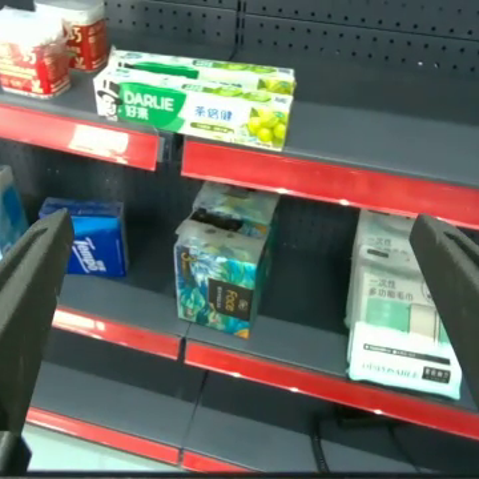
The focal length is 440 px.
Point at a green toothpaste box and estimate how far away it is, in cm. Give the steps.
Pixel: (244, 75)
Opposite edges: (109, 61), (294, 82)
Size in the image = sqrt((294 - 109)^2 + (82 - 61)^2) = 186 px
Real size ≈ 22.0 cm
Distance from the camera = focal length * real size / size in the image = 440 * 22.0 / 186 = 52.0 cm
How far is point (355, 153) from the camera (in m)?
0.478
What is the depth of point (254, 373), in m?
0.752
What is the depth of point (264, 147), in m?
0.483
